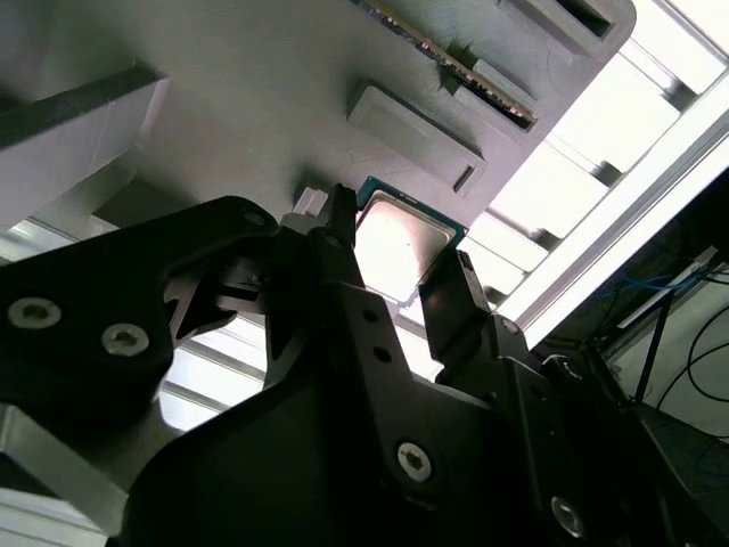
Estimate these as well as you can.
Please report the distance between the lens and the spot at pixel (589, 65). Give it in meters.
It's about 0.171 meters away.
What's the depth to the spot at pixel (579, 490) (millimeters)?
Somewhere near 72 millimeters.
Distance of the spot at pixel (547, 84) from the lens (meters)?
Roughly 0.175 meters from the viewpoint.
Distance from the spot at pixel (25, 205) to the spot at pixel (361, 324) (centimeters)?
approx 10.4 centimeters
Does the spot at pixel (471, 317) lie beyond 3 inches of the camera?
Yes.
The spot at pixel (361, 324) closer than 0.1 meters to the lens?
Yes.
